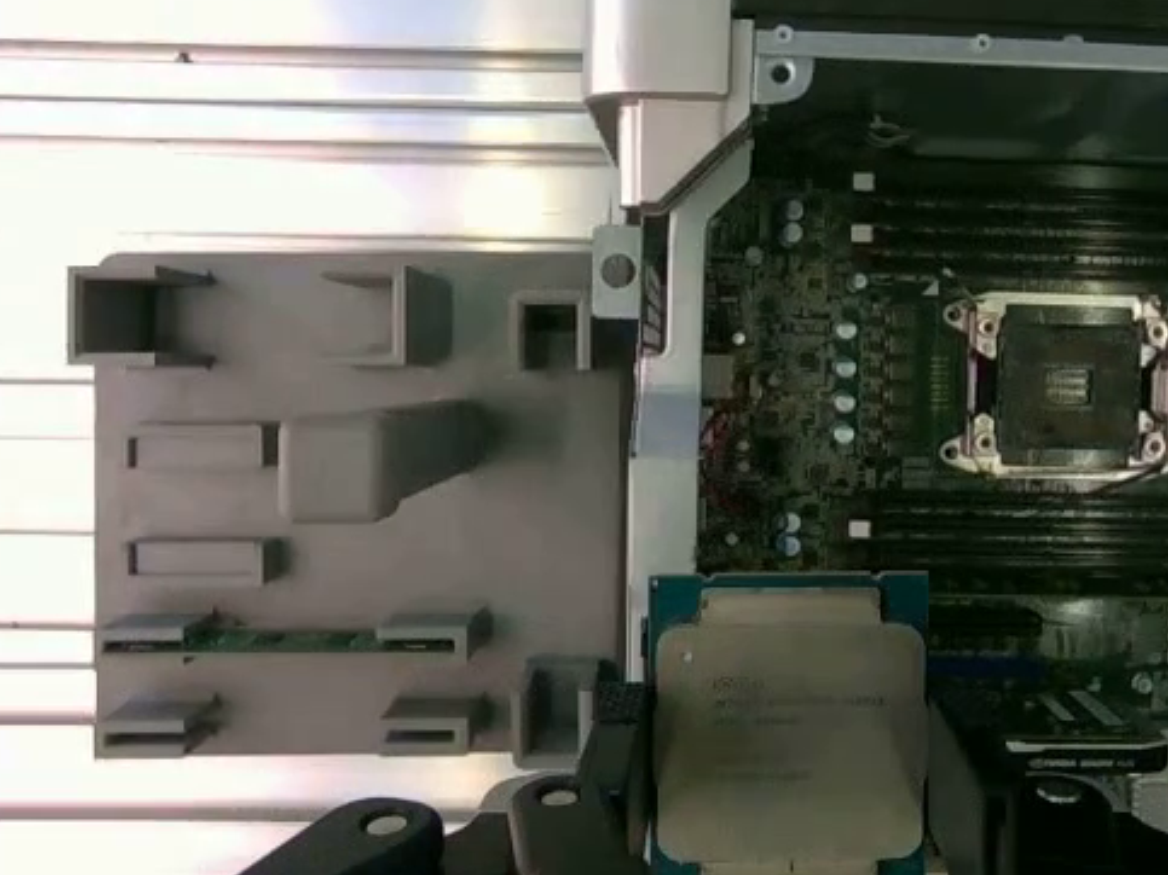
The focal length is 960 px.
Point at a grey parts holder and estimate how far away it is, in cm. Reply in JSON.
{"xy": [361, 482], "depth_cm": 25.8}
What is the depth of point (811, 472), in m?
0.39
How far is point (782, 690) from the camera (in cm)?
15.1
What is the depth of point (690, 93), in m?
0.24
